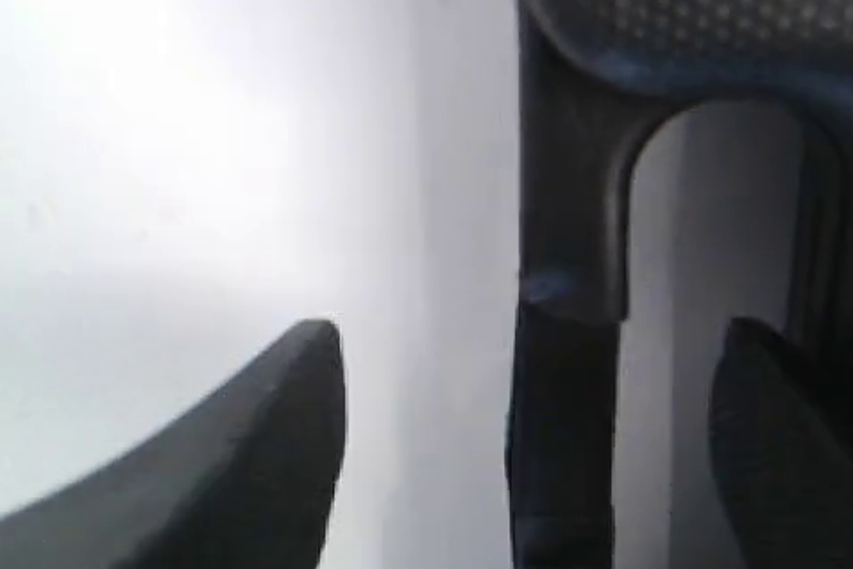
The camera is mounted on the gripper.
**Give me the range from the camera to the handle bar near <565, 246>. I need it in cm. Format: JSON**
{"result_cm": 10.9}

**What's the image-vertical offset of the handle bar near <565, 246> from the gripper's line in the wrist camera? I need it in cm. Format: JSON Use signs: + is up.**
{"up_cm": 2.7}

**how much do we shift the wrist sideways to center the fingers on the handle bar near <565, 246>
I need it in cm. Format: JSON Count left as positive.**
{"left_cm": -0.3}

